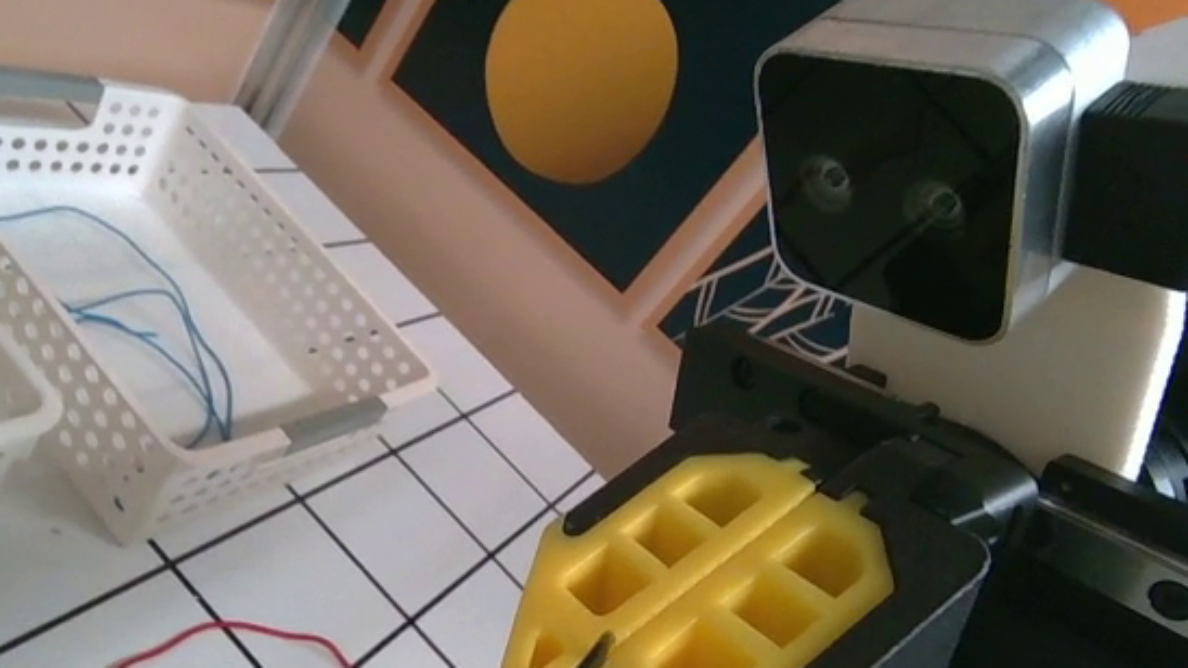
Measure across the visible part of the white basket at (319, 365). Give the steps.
Actual size ≈ 29.3 cm
Edges: (31, 72), (283, 479)
Size in pixels = √((283 - 31)² + (479 - 72)²) = 479 px
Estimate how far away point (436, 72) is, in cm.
79.6
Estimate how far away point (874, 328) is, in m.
0.155
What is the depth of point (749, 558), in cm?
12.2
